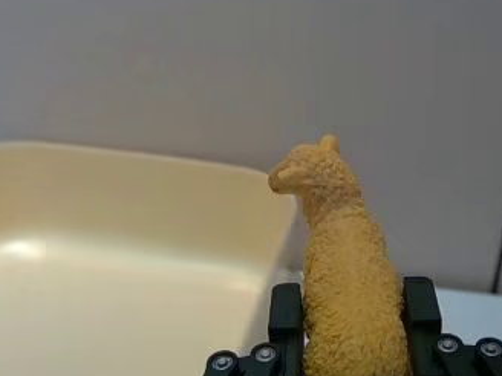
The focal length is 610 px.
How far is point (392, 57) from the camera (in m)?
0.358
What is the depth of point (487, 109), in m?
0.366
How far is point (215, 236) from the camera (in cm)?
42.4
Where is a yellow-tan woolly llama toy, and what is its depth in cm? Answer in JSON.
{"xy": [343, 292], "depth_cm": 16.2}
